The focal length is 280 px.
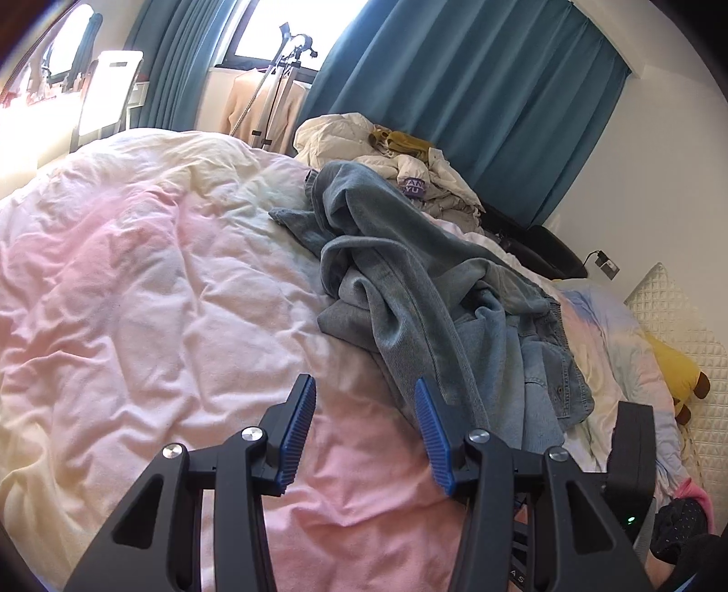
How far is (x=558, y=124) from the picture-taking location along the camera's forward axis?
1139mm

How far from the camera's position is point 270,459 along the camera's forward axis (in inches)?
2.80

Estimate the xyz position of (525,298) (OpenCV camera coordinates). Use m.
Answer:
(0.329, -0.027, 0.496)

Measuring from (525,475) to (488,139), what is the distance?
1745 mm

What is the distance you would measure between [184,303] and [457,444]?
0.778 ft

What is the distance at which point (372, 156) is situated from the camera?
3.354 feet

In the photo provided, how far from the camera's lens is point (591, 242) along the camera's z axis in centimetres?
123.4

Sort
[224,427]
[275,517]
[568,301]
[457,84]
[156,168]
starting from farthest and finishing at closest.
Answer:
[457,84]
[568,301]
[156,168]
[224,427]
[275,517]

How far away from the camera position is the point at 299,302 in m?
0.28

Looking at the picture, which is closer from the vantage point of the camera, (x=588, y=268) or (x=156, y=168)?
(x=156, y=168)

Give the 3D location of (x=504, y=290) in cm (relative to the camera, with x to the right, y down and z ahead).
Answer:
(26.0, -3.8, 46.6)

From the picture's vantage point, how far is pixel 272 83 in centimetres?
92.0

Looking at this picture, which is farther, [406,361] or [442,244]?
[442,244]

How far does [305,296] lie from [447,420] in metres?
0.23

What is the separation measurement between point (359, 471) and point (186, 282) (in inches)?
8.97

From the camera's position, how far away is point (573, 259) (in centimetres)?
128.6

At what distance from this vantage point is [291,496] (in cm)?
15.0

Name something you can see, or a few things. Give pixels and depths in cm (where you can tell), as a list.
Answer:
- yellow plush toy [678,369]
- quilted headboard [683,310]
- crumpled blue denim garment [410,283]: 22.9 cm
